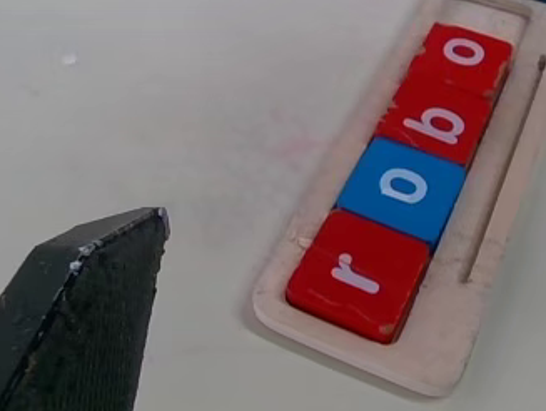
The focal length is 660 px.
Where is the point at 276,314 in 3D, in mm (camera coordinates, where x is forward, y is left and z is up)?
(178, -1, -29)

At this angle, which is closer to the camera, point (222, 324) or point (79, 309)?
point (79, 309)

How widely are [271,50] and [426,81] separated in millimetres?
59

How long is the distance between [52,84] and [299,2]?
9.9cm

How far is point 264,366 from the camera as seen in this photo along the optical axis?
171 mm

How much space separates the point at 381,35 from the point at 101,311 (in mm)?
196

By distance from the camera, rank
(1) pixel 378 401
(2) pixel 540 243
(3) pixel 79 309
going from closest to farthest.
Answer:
(3) pixel 79 309 < (1) pixel 378 401 < (2) pixel 540 243

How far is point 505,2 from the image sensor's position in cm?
25.8

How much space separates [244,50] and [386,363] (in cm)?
12.9

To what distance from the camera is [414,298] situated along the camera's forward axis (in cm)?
18.0

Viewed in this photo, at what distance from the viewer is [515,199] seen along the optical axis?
19.9cm

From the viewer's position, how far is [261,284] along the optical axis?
0.600 ft

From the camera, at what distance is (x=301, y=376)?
6.70 inches

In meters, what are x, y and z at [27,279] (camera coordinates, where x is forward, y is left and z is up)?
(0.074, 0.026, -0.008)

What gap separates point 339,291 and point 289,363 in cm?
2.3

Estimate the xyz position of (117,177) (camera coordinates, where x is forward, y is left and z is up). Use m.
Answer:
(0.207, 0.047, 0.009)

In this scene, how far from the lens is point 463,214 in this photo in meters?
0.196

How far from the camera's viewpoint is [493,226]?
0.632ft

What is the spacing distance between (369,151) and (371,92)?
0.031 metres

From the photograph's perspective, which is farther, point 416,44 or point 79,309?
point 416,44

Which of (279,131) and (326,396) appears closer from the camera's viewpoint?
(326,396)

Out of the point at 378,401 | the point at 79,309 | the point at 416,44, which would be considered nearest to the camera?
the point at 79,309

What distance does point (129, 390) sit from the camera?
0.292 ft
